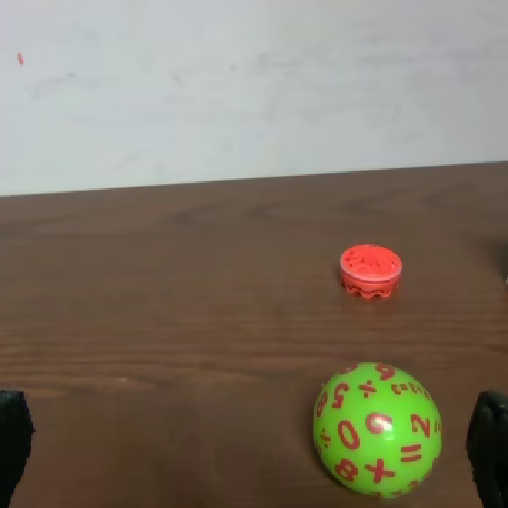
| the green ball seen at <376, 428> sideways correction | right by 62 mm |
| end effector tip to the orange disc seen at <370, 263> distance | 316 mm |
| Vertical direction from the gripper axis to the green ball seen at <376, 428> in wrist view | down |
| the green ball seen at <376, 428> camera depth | 213 mm |
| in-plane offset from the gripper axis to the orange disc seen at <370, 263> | right by 108 mm and down by 108 mm |
